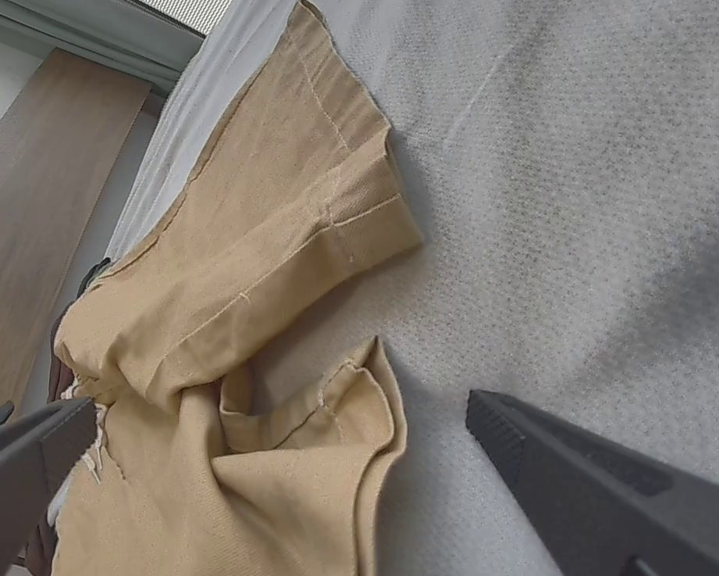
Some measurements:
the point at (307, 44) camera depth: 21.2 centimetres
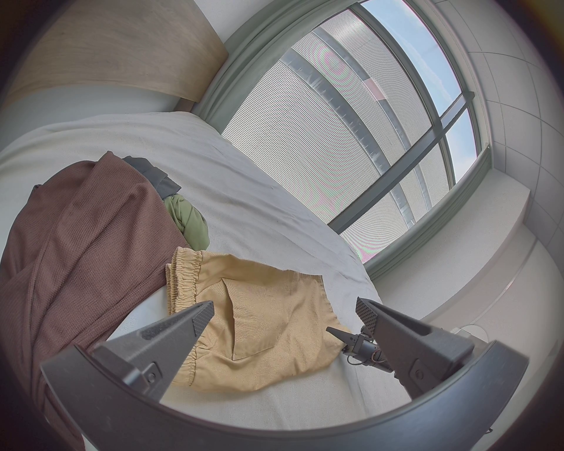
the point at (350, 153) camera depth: 118.5 centimetres
